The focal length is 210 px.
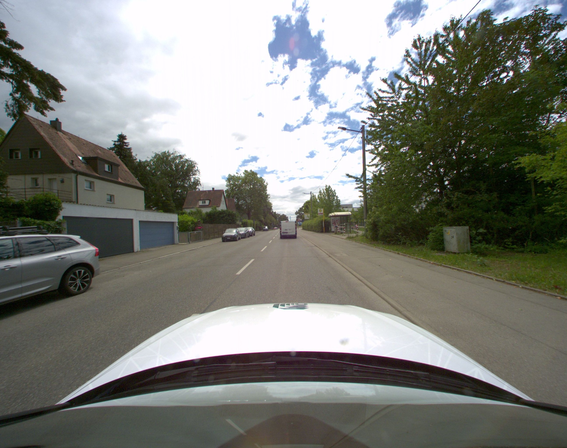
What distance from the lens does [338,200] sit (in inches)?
1408

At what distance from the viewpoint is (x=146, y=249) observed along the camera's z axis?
16.2 m

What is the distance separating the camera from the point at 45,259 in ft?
16.0

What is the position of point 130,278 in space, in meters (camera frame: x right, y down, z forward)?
(-5.30, 1.85, 7.15)

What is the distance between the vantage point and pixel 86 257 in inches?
229

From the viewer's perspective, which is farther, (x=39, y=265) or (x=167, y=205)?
(x=167, y=205)

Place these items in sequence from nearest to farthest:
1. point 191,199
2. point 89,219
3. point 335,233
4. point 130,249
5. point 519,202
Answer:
point 519,202
point 89,219
point 130,249
point 335,233
point 191,199

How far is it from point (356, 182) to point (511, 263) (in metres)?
9.23

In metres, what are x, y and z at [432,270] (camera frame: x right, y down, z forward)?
(4.31, 1.39, 6.29)

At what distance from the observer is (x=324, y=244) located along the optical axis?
14978mm

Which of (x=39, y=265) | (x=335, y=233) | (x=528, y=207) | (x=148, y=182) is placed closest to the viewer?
(x=39, y=265)

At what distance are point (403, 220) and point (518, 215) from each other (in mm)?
4365

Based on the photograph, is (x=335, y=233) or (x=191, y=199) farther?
(x=191, y=199)

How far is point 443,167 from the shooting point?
33.8 feet

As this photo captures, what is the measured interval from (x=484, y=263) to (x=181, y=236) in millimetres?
22344

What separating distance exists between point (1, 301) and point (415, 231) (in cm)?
1431

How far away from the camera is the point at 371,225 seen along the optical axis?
47.5ft

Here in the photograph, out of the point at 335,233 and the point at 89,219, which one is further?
the point at 335,233

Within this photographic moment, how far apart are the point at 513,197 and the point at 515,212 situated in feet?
2.78

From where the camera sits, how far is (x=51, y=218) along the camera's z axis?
980cm

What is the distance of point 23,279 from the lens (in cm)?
442

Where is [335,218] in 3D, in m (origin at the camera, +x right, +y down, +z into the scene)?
(6.98, -0.56, 30.56)

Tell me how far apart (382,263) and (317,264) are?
7.63 ft
